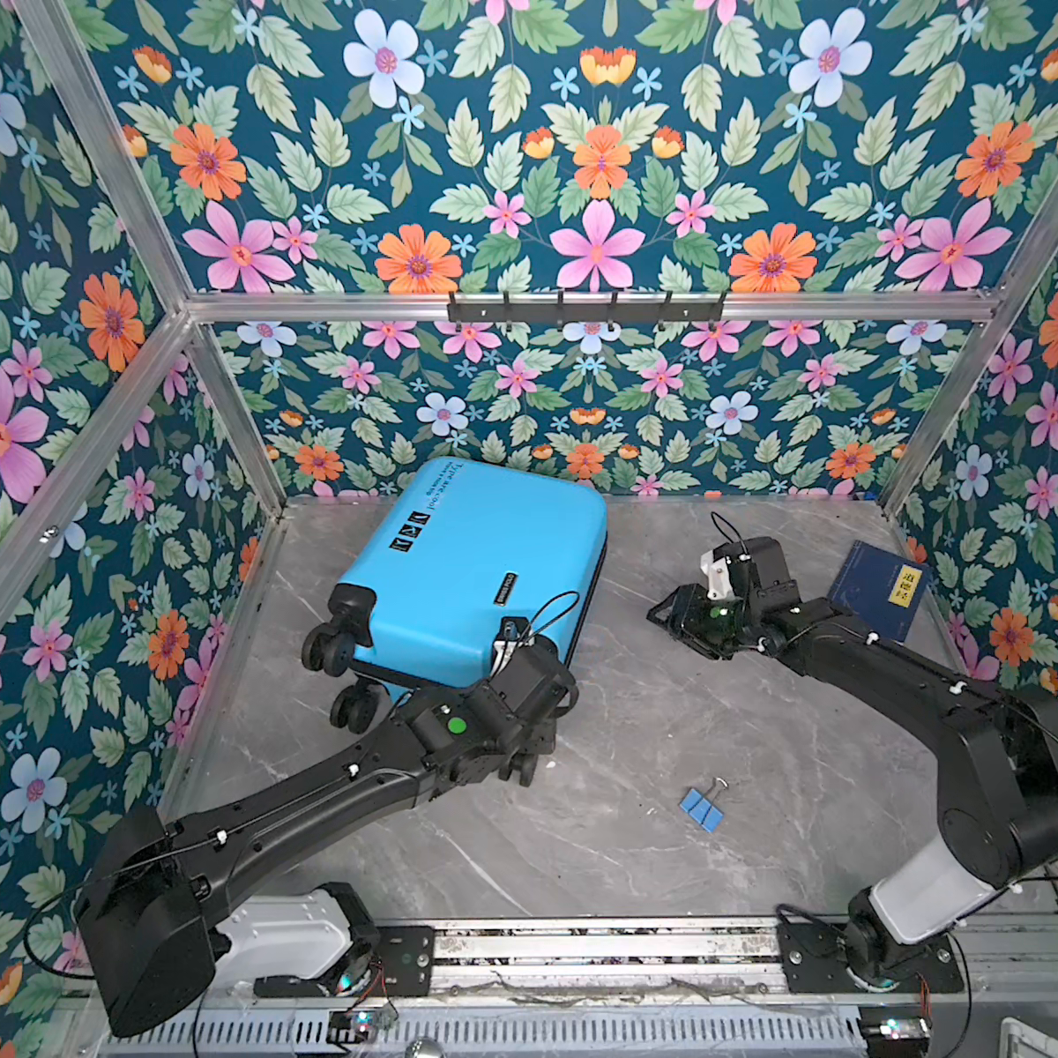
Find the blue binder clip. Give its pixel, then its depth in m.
(704, 808), 0.847 m
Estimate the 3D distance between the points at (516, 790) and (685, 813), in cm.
22.9
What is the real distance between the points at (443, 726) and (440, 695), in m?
0.034
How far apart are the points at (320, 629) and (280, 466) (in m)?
0.521
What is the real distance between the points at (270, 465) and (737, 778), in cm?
96.2
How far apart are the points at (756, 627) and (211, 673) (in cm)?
86.1
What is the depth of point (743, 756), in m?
0.914
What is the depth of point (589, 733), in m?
0.936
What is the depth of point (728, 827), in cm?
85.3
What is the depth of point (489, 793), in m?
0.876
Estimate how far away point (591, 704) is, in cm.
96.6
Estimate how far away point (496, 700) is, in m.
0.591
